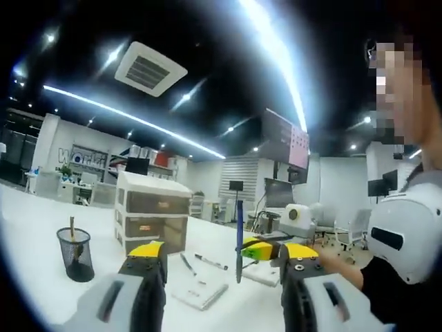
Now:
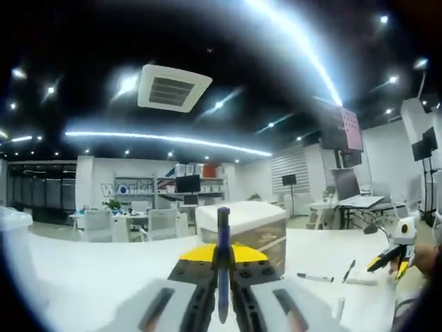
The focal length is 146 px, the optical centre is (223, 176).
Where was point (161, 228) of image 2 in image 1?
[102, 202]
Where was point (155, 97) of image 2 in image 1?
[132, 74]
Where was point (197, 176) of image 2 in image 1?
[147, 160]
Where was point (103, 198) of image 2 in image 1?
[57, 163]
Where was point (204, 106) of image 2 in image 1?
[173, 94]
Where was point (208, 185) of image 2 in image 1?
[158, 173]
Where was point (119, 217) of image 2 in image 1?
[68, 184]
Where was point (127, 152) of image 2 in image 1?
[91, 121]
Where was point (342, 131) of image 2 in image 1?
[286, 145]
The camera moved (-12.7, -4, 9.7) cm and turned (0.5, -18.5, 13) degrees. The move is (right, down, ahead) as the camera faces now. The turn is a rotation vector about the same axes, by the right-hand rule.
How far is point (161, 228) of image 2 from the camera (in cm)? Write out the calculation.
Match in image 1: (102, 202)
Lens distortion: too large to triangulate
Depth by eye ≈ 176.6 cm
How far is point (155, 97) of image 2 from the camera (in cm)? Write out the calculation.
Match in image 1: (132, 74)
Lens distortion: too large to triangulate
Depth by eye ≈ 174.5 cm
